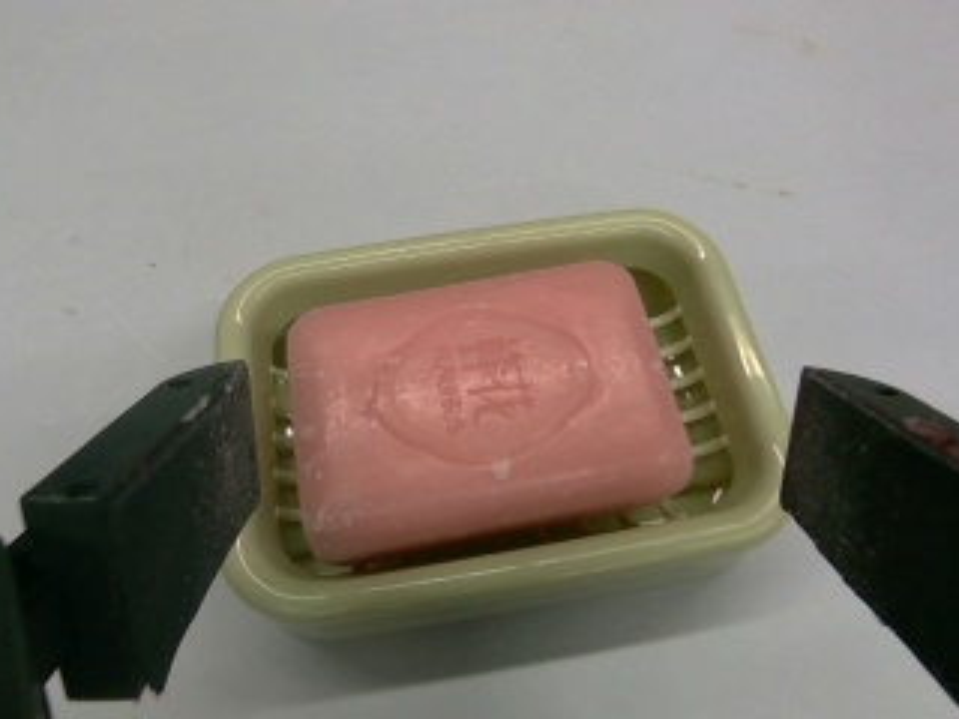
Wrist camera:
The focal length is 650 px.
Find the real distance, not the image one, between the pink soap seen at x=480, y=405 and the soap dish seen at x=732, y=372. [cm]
6

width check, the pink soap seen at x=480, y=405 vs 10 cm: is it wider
no

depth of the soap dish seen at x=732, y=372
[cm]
14

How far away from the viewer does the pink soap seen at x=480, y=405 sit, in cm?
13

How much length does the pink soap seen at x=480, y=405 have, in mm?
75

